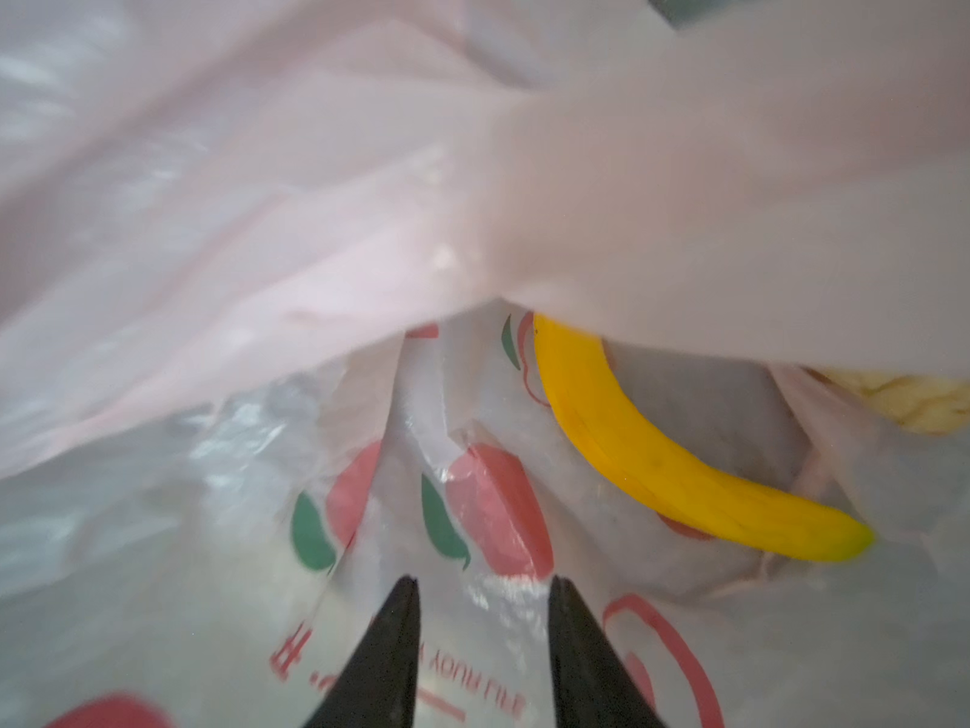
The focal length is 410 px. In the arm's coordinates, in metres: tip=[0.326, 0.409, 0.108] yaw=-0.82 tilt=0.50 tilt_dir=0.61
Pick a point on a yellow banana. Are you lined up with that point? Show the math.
Yellow banana: at (672, 454)
Going straight down, the gripper lands at: (466, 487)
Offset right in the picture ≈ 0.088 m
Offset up in the picture ≈ 0.016 m
Picture right, in the arm's axes = (cos(yaw), sin(yaw)) = (cos(-0.82), sin(-0.82)) = (0.682, -0.731)
Picture up, in the arm's axes = (-sin(yaw), cos(yaw)) = (0.731, 0.682)
Move = offset right × picture right + offset up × picture up = 0.088 × (0.682, -0.731) + 0.016 × (0.731, 0.682) = (0.072, -0.053) m
Goal = tip + move = (0.326, 0.409) + (0.072, -0.053) = (0.398, 0.356) m
Length of the move = √(0.072² + (-0.053)²) = 0.089 m
Lined up (within 0.02 m)? 0.089 ≥ 0.02, so no
